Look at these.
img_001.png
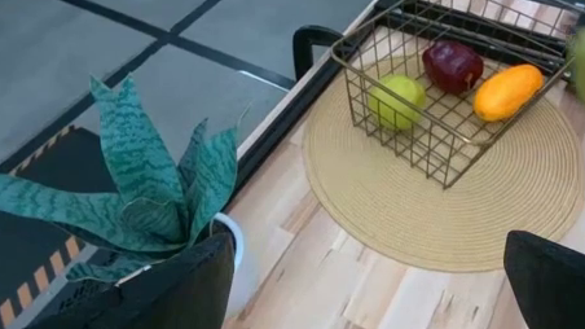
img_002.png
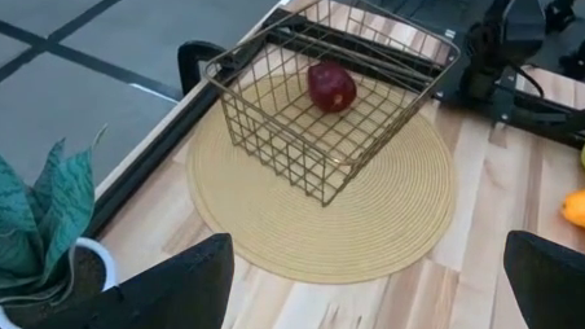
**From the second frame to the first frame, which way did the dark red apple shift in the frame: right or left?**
Right.

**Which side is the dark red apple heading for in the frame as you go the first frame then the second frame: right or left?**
Left.

